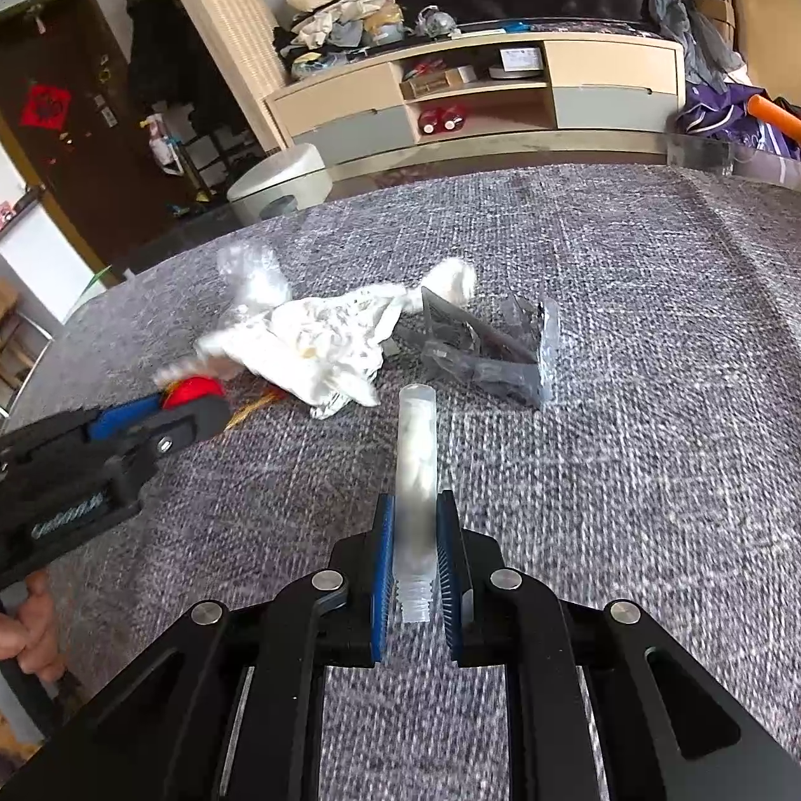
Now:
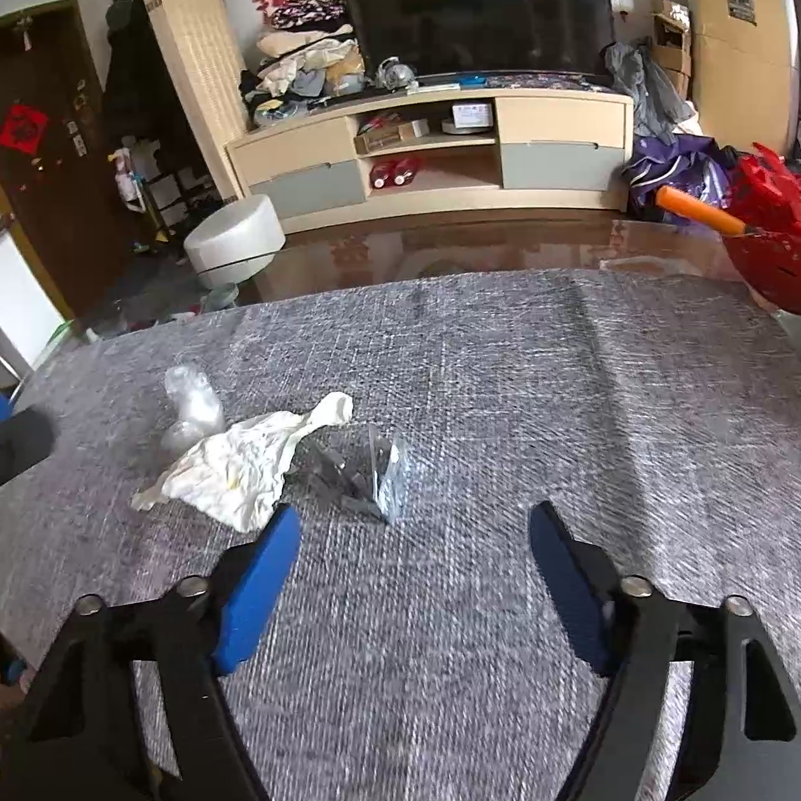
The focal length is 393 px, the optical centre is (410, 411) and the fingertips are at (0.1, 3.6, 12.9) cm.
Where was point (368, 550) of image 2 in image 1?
[512, 446]
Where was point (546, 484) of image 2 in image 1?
[717, 363]
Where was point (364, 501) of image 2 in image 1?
[520, 364]
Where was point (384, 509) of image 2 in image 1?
[541, 382]
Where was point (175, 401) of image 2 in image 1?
[230, 284]
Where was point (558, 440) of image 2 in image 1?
[715, 318]
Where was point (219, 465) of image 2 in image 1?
[288, 334]
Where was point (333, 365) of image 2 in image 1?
[431, 244]
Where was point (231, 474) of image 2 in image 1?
[304, 344]
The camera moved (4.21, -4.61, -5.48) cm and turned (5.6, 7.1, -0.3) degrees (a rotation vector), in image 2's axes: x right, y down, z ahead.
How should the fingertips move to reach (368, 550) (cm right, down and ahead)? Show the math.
Match in image 1: (512, 446)
Lens distortion: small
Without the rotation = (512, 446) rotated by (-5.6, -7.1, 0.3) degrees = (462, 484)
Parallax in x = 462 - 368 = 94 px
Pixels from centre = 462 - 410 = 52 px
Depth = (focal length · move right - pixels from centre · move ahead) / parallax = (393 · 4.21 - 52 · (-5.48)) / 94 = (1654.53 - (-284.96)) / 94 = 1939.49 / 94 = 20.6 cm
Right of the camera ≈ -2.4 cm
Down from the camera ≈ 7.7 cm
From the fingertips = (right, down, depth) - fingertips = (-2.4, 7.7, 20.6) - (0.1, 3.6, 12.9) = (-2.5, 4.1, 7.7) cm
If I closed now, would that point be between the fingertips? no
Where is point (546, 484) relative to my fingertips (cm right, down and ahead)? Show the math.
Match in image 1: (717, 363)
Lens distortion: too large to triangulate
Estimated depth ≈ 20.2 cm
Right of the camera ≈ 7.4 cm
Down from the camera ≈ 4.0 cm
From the fingertips = (right, down, depth) - fingertips = (7.4, 4.0, 20.2) - (0.1, 3.6, 12.9) = (7.3, 0.4, 7.3) cm
If I closed now, would that point be between the fingertips? no
